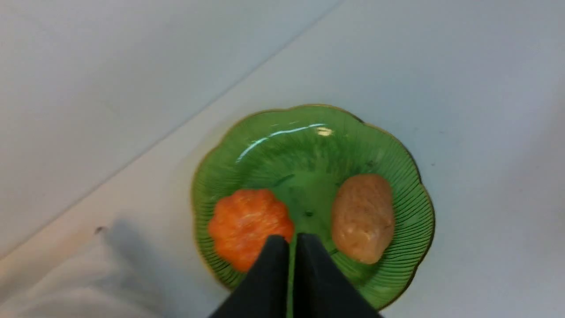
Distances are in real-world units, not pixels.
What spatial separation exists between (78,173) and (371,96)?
1.277 feet

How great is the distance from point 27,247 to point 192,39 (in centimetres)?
30.1

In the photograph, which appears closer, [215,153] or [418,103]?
[215,153]

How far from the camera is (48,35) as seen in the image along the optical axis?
0.33m

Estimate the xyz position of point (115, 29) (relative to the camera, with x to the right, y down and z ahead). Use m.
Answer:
(-0.155, -0.123, 0.369)

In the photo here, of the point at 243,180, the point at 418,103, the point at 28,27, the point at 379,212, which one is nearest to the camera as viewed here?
the point at 28,27

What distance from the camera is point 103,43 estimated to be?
0.37 m

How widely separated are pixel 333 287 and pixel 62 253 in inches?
17.99

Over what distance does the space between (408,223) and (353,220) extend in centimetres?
7.4

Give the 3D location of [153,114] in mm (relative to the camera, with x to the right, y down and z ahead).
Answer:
(-160, -60, 488)

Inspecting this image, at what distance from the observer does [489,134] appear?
53.3cm

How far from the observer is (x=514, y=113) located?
55.1 cm

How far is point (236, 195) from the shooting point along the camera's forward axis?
40.9 centimetres

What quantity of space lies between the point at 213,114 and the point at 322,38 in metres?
0.22

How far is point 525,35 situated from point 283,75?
394 mm

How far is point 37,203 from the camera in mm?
436

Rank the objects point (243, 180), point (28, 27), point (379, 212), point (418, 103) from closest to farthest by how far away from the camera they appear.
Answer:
point (28, 27), point (379, 212), point (243, 180), point (418, 103)

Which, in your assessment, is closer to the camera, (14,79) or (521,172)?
(14,79)

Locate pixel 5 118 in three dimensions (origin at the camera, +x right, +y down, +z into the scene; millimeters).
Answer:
(-241, -39, 346)

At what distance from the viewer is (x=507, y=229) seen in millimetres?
463

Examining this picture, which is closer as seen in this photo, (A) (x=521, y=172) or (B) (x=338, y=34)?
(A) (x=521, y=172)

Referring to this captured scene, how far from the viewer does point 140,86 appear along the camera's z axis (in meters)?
0.44

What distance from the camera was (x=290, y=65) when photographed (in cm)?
59.7
